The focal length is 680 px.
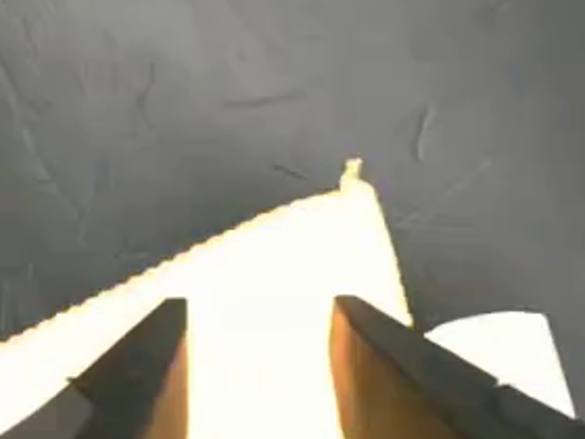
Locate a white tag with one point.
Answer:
(496,354)

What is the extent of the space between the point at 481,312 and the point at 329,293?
0.030 meters

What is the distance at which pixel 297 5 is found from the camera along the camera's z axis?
5.50 inches

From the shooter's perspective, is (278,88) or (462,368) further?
(278,88)

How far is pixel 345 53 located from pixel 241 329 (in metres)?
0.060

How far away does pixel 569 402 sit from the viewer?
0.141 m

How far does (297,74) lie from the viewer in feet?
0.458

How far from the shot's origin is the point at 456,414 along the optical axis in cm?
7.0

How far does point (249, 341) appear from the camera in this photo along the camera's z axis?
138mm

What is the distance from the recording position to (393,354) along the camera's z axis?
0.280ft

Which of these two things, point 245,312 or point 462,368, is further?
point 245,312

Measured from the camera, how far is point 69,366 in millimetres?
135

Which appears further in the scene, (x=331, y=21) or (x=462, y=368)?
(x=331, y=21)

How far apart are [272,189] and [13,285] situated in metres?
0.057

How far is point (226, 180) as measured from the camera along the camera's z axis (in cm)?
13.8

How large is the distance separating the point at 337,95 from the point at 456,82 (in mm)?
24

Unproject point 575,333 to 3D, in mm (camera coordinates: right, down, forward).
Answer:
(54, 22, 141)

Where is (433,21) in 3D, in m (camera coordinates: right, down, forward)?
(0.028, -0.040, 0.141)
